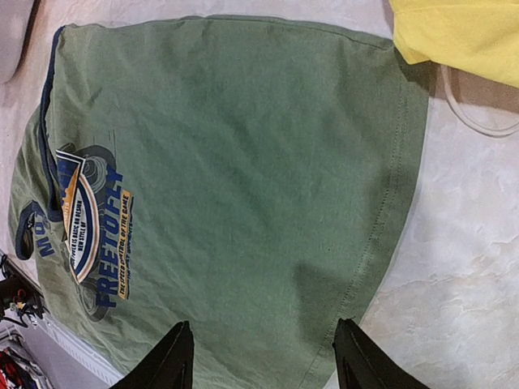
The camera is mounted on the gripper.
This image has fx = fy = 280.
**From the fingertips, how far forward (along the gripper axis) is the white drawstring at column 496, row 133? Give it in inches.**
The white drawstring at column 496, row 133 is 3.6 inches ahead.

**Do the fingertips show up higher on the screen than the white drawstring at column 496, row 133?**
No.

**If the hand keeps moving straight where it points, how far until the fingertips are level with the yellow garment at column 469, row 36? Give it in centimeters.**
Something like 5.9 centimeters.

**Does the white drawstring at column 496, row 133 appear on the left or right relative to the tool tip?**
Right, I think.

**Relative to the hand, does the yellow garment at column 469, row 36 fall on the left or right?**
Hmm, right.

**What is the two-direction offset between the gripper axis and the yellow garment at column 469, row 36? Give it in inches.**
To center the yellow garment at column 469, row 36 on the tool axis, the gripper moves 4.2 inches to the right and 4.7 inches up.

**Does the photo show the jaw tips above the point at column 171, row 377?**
Yes.

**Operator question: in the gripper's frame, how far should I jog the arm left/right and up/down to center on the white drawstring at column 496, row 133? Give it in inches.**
The gripper should go 6.8 inches to the right and 2.6 inches up.

